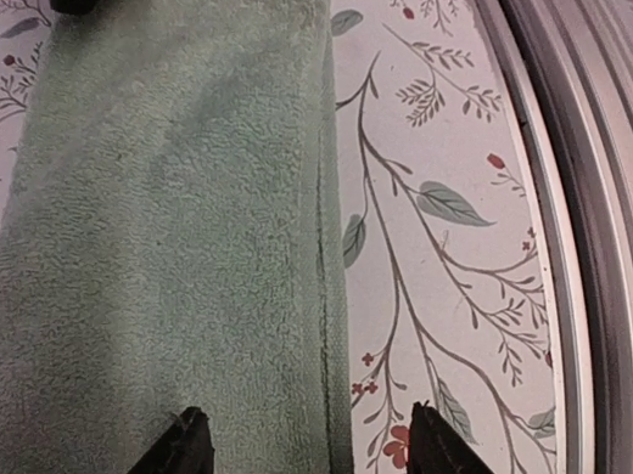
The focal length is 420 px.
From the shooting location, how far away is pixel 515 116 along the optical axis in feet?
0.576

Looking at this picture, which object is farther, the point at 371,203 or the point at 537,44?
the point at 537,44

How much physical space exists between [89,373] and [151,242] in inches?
1.76

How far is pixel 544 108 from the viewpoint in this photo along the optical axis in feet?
0.595

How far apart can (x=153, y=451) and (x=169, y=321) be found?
51 mm

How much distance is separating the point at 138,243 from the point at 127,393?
46 millimetres

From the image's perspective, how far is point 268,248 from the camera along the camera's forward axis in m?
0.129

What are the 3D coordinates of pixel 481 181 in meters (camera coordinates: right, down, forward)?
(0.068, -0.022, 0.162)

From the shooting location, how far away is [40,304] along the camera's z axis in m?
0.104

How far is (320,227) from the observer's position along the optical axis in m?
0.135

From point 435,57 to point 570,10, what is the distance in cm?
11.9

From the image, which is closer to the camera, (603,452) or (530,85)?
(603,452)

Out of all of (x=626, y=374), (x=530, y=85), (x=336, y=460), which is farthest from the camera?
(x=530, y=85)

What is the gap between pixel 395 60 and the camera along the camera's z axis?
0.175 m

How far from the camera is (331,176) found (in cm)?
14.3

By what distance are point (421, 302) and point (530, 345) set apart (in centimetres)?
5.0

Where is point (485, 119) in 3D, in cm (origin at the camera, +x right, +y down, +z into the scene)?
(7.6, -5.2, 17.0)

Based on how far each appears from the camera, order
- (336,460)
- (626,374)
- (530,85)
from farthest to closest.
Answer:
(530,85), (626,374), (336,460)

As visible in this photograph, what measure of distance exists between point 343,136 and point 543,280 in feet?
0.331

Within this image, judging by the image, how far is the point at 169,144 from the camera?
129 mm

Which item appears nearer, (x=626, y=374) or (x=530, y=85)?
(x=626, y=374)

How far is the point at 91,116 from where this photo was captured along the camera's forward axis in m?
0.131

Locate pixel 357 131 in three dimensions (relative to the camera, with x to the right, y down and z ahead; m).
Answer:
(0.016, -0.042, 0.162)
